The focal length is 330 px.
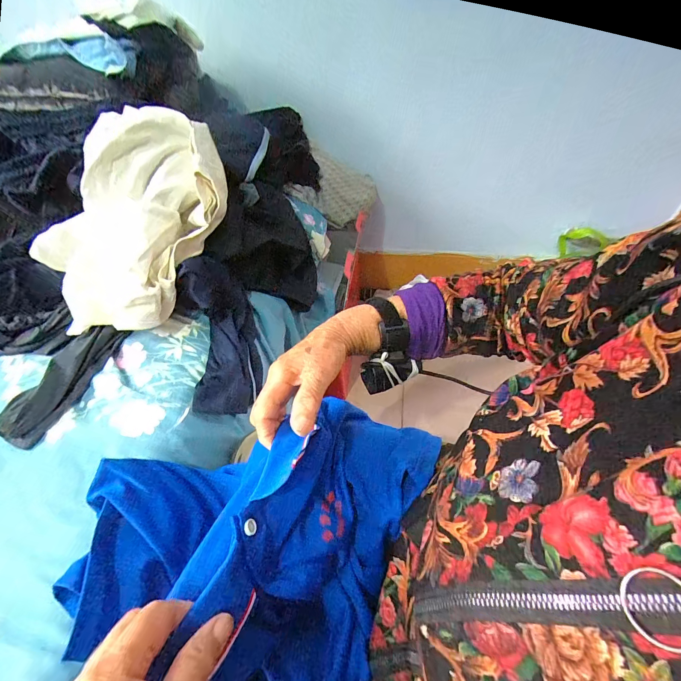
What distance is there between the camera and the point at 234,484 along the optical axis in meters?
0.389

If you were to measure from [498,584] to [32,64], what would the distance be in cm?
82.4

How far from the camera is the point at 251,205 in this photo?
0.632 meters

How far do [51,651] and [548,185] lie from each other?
118.8 cm

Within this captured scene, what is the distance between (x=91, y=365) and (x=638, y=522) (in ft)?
1.852

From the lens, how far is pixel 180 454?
0.404 metres

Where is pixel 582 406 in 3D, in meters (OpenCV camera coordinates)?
(0.148, 0.040, 0.205)

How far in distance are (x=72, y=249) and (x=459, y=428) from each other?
89.8 centimetres

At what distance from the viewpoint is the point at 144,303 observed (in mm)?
445

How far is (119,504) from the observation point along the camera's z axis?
1.063 ft

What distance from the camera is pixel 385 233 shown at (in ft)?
3.216

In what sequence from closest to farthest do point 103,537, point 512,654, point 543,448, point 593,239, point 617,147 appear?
point 512,654 → point 543,448 → point 103,537 → point 617,147 → point 593,239

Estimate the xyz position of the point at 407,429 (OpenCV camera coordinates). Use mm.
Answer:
(95, 125, 470)

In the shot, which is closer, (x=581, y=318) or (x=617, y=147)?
(x=581, y=318)

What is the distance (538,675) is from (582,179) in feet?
3.536

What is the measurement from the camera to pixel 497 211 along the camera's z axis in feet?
3.057

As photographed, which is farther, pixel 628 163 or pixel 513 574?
pixel 628 163

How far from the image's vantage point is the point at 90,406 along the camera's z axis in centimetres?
43.0

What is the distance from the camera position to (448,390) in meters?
0.906

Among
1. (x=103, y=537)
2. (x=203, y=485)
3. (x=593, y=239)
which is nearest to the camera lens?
(x=103, y=537)

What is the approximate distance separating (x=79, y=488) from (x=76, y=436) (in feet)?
0.218

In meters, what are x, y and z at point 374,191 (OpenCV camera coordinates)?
(0.080, -0.352, 0.789)
